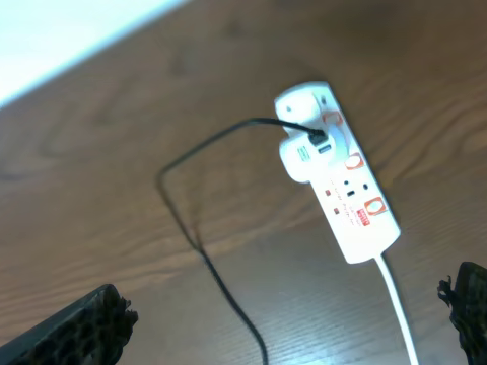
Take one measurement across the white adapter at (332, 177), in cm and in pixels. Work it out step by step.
True size: about 21.2 cm
Edge pixels: (288, 90), (374, 258)
Apparent size = sqrt((374 - 288)^2 + (258 - 90)^2) = 189 px
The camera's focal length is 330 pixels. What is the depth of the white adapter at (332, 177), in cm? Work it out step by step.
Distance = focal length * true size / apparent size = 330 * 21.2 / 189 = 37.0 cm
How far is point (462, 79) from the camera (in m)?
0.38
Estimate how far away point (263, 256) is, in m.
0.40
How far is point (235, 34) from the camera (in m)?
0.44
